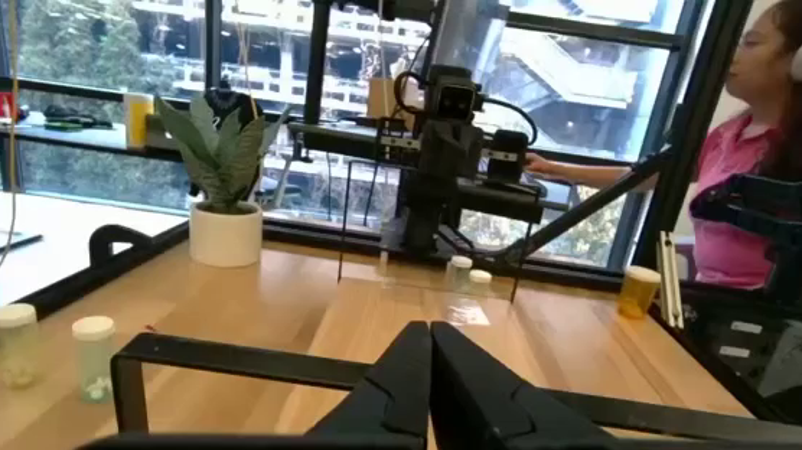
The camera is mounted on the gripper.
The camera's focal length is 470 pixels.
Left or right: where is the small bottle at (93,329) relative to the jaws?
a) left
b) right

a)

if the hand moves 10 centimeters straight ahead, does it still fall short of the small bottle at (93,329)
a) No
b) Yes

b)

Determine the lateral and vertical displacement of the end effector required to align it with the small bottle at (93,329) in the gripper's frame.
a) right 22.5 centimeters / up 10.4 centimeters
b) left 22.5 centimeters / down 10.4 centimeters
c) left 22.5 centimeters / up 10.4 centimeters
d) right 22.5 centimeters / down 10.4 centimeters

b)

